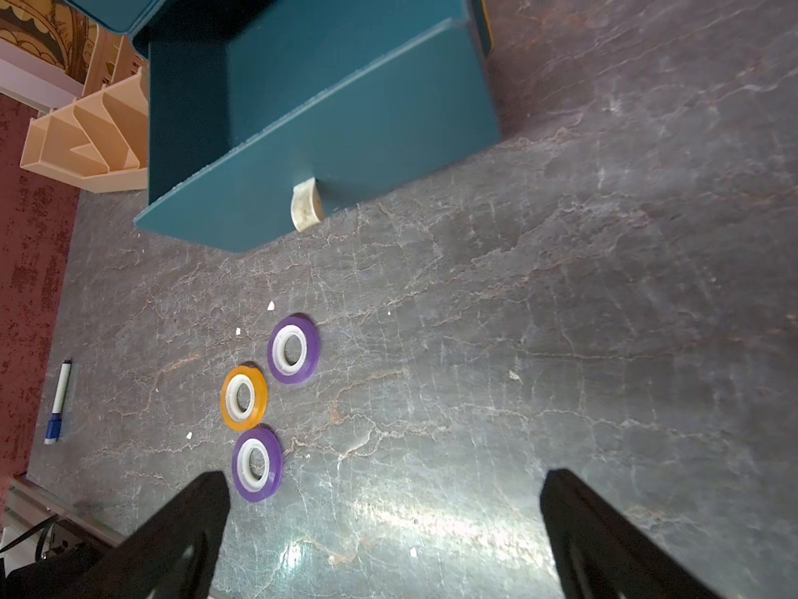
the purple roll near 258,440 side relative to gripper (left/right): left
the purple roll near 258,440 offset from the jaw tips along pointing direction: 14.8 cm
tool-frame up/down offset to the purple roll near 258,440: 14.5 cm down
